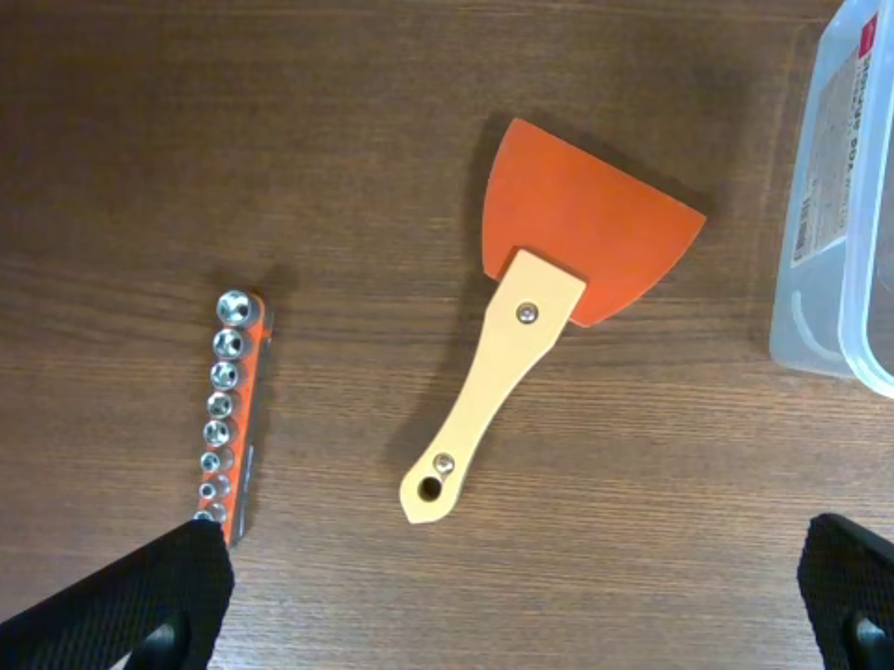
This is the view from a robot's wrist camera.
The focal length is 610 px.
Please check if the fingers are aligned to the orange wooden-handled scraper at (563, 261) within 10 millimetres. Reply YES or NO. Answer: NO.
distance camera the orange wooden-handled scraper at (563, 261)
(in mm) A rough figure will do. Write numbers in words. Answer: Two hundred seventy-one millimetres.
